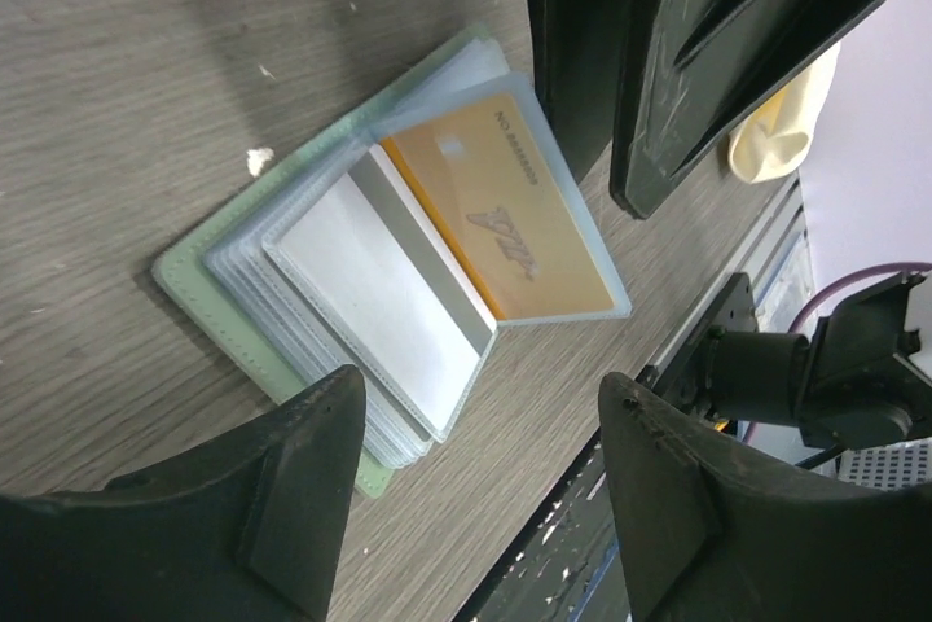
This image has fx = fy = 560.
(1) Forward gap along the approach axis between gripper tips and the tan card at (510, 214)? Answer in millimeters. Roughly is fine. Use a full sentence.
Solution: In the pointing direction, the distance still to close between the jaws and the tan card at (510, 214) is 59 millimeters.
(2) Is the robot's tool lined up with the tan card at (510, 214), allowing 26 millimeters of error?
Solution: Yes
